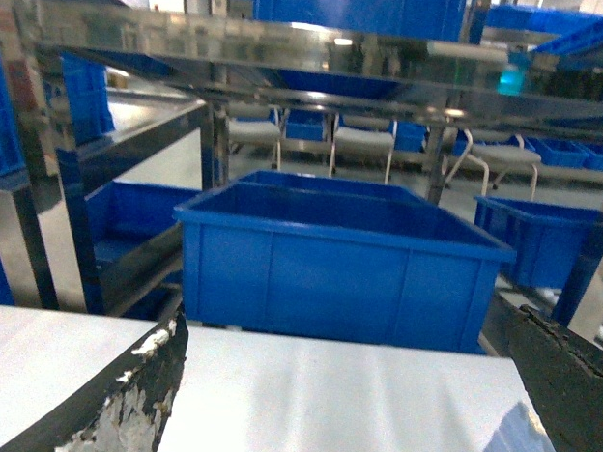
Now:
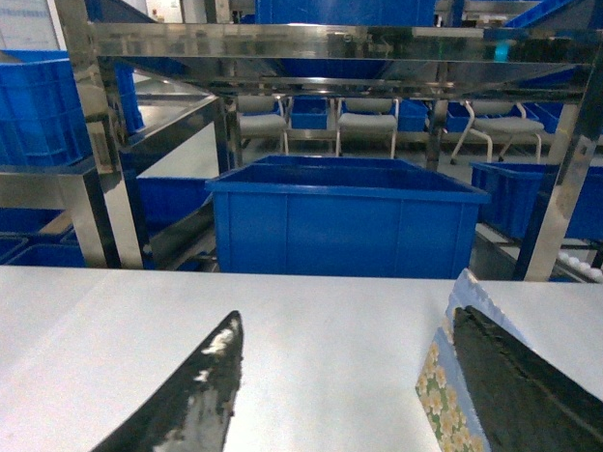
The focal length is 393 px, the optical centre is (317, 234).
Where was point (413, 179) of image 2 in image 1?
[417, 214]
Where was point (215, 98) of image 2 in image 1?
[203, 103]
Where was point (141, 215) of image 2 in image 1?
[88, 245]
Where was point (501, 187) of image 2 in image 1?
[509, 229]
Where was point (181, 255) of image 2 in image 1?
[146, 282]
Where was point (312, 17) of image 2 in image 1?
[319, 21]
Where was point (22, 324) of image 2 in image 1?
out of view
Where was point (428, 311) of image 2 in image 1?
[439, 400]
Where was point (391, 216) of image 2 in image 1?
[397, 268]
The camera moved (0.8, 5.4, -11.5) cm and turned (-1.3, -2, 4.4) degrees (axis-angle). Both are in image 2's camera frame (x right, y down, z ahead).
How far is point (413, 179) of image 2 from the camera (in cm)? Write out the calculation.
Match in image 1: (417, 214)
Lens distortion: small
Corrected for the turn = (417, 214) rotated by (1.3, 2, -4.4) degrees = (430, 197)
Parallax in y = 197 - 179 = 18 px
Pixels from centre = 197 - 234 = -37 px
Depth = (focal length * move down - pixels from centre * move ahead) / parallax = (393 * 5.4 - (-37) * (-11.5)) / 18 = (2122.2 - 425.5) / 18 = 1696.7 / 18 = 94.3 cm
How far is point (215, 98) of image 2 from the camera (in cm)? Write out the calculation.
Match in image 1: (203, 103)
Lens distortion: small
Corrected for the turn = (203, 103) rotated by (1.3, 2, -4.4) degrees = (207, 103)
Parallax in x = 207 - 215 = -8 px, too small to triangulate
Estimated depth ~ 118.3 cm
